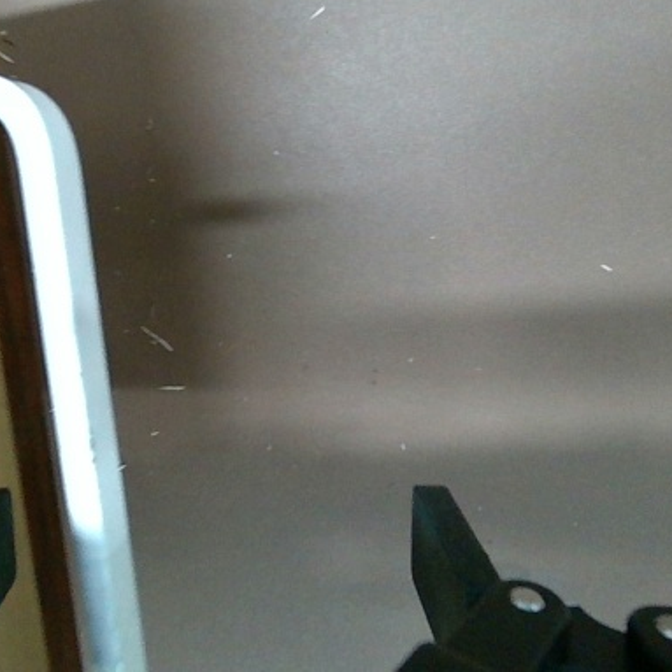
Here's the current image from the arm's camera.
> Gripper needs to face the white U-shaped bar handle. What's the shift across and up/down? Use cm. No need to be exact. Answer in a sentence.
The alignment correction needed for the white U-shaped bar handle in the gripper's own frame is 2 cm to the left and 1 cm down.
